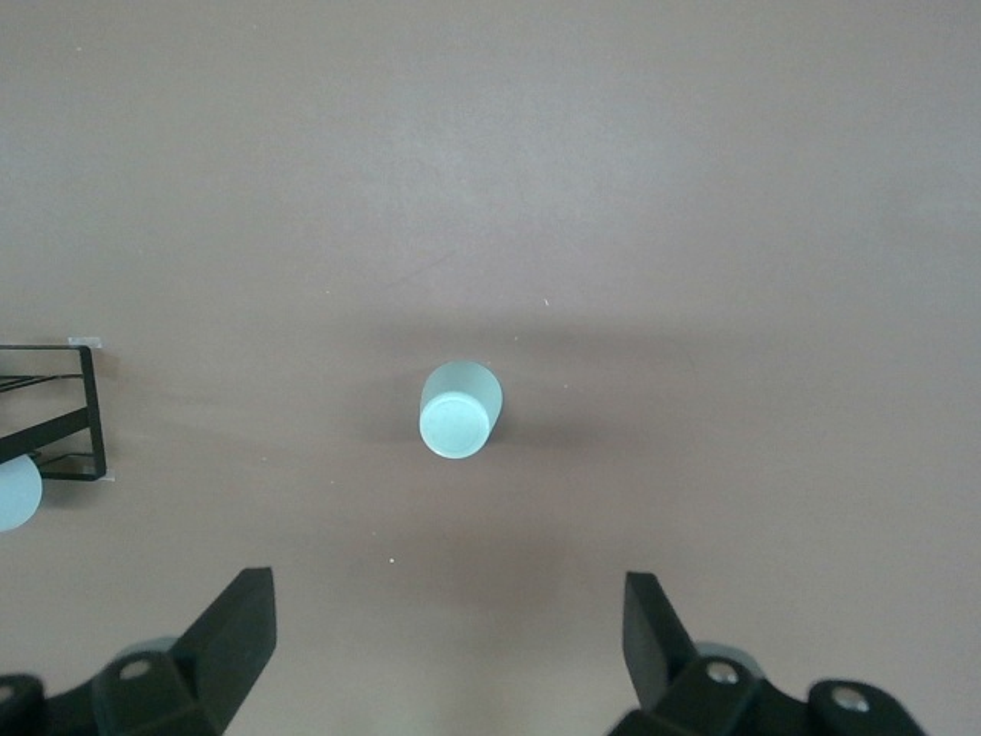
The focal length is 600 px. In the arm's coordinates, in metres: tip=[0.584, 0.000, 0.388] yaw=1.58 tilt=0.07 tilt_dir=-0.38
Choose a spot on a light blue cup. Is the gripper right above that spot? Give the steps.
Light blue cup: pixel (462, 391)
Where the gripper would land: (490, 356)
Gap right in the picture ≈ -0.021 m
Gap up in the picture ≈ -0.016 m
Picture right, in the arm's axes = (cos(yaw), sin(yaw)) = (cos(1.58), sin(1.58)) = (-0.009, 1.000)
Picture up, in the arm's axes = (-sin(yaw), cos(yaw)) = (-1.000, -0.009)
Move = gap right · picture right + gap up · picture up = -0.021 · (-0.009, 1.000) + (-0.016) · (-1.000, -0.009) = (0.016, -0.021) m
Target = tip + move = (0.584, 0.000) + (0.016, -0.021) = (0.600, -0.021) m
Distance to move = √(0.016² + (-0.021)²) = 0.026 m
Lined up (within 0.02 m)? 0.026 ≥ 0.02, so no
